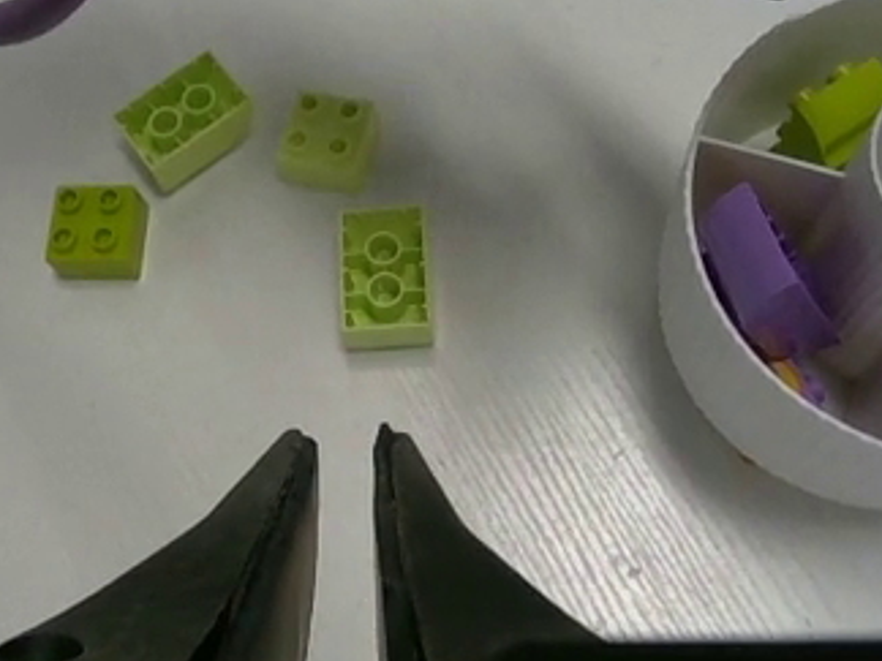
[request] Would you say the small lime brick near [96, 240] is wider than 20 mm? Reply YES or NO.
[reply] YES
